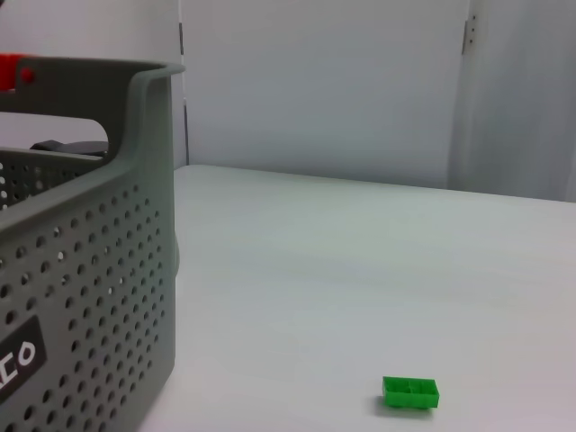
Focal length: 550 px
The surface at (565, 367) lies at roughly three hundred sixty-nine millimetres from the camera.
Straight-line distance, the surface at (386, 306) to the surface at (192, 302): one hundred fifty-six millimetres.
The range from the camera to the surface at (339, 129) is seven hundred seventy-four millimetres.
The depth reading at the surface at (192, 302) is four hundred forty-one millimetres.
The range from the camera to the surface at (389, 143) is seven hundred sixty-six millimetres.
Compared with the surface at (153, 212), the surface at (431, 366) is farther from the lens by seventy-eight millimetres.
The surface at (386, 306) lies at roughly four hundred forty-one millimetres from the camera.
